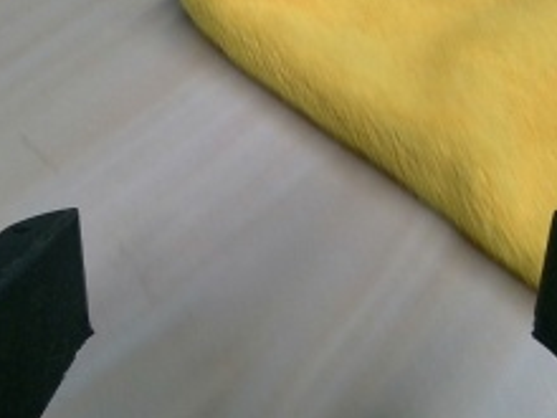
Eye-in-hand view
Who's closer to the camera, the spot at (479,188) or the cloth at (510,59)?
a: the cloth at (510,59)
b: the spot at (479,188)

b

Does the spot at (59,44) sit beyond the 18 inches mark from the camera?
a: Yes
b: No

b

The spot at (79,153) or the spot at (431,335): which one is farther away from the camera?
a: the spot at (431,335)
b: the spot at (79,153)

b

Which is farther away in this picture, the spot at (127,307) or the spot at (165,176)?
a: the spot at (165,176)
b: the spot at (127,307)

a

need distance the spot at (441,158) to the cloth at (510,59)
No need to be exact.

2 inches.

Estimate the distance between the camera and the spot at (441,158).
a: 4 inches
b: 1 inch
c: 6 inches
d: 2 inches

c

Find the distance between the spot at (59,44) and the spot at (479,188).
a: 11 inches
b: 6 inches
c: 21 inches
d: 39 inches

b

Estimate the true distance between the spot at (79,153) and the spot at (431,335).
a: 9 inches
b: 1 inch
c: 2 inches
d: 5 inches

d

